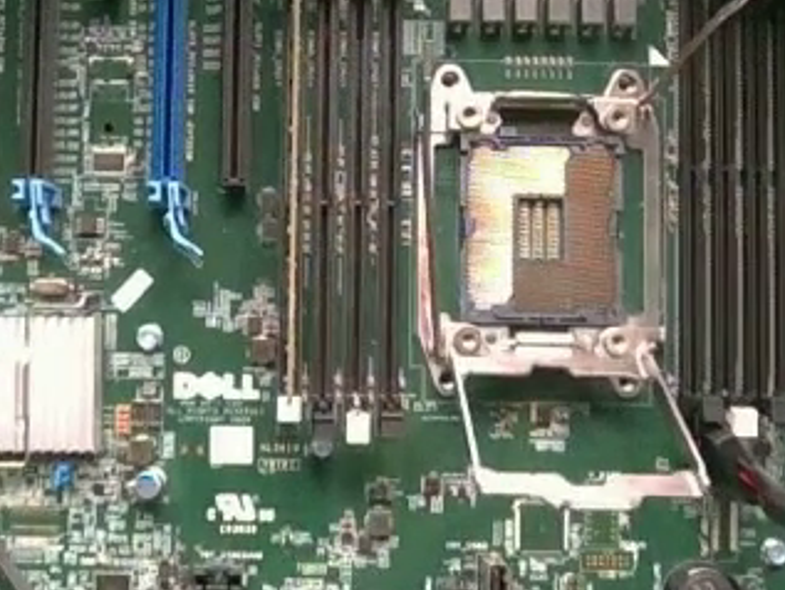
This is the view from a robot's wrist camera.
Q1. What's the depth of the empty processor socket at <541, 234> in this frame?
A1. around 30.4 cm

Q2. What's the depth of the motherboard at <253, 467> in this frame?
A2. around 30.2 cm

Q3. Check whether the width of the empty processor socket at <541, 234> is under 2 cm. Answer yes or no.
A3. no

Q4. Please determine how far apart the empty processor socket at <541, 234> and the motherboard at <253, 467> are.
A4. around 11.5 cm

